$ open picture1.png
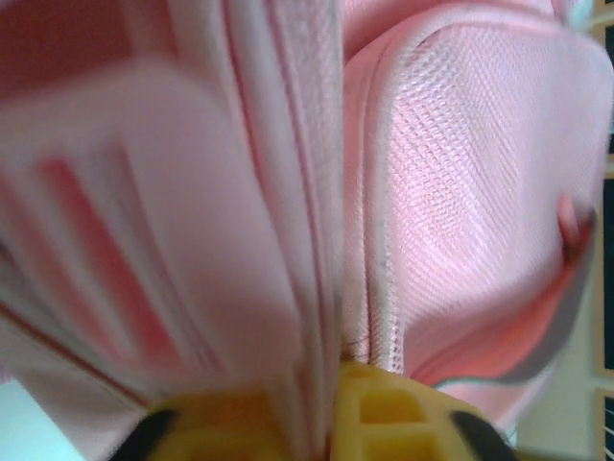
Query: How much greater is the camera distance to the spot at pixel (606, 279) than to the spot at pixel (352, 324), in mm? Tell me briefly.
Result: Estimated 523 mm.
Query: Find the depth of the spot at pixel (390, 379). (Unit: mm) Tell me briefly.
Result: Looks like 75 mm.
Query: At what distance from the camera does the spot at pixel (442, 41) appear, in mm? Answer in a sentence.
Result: I'd estimate 101 mm.
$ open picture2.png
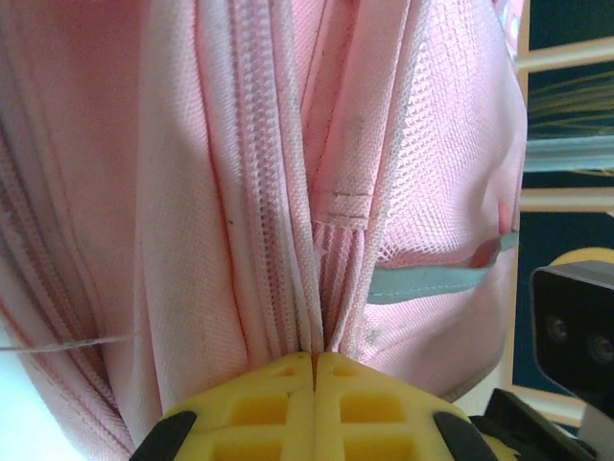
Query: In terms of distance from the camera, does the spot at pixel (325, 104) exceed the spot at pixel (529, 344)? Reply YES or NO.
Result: NO
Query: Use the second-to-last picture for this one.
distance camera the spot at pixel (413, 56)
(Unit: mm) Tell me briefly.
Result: Roughly 94 mm from the viewpoint.
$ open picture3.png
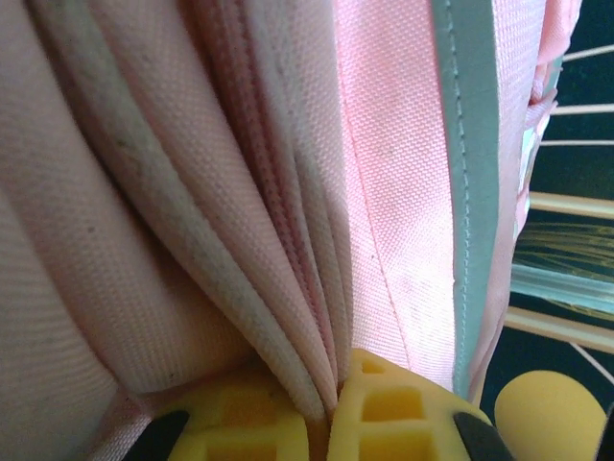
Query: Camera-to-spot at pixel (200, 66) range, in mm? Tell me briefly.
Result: Around 55 mm.
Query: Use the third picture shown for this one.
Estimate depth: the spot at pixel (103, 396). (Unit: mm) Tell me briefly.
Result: Approximately 62 mm.
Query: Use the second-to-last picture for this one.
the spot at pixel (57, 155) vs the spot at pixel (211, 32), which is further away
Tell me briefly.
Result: Looks like the spot at pixel (57, 155).
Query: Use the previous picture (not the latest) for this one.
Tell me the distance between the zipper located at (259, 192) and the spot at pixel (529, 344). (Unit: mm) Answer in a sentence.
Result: It's about 719 mm.
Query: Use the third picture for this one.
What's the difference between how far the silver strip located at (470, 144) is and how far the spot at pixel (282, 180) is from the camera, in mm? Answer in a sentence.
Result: The silver strip located at (470, 144) is farther by 26 mm.
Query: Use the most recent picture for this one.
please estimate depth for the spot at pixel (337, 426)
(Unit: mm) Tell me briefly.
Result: Roughly 60 mm.
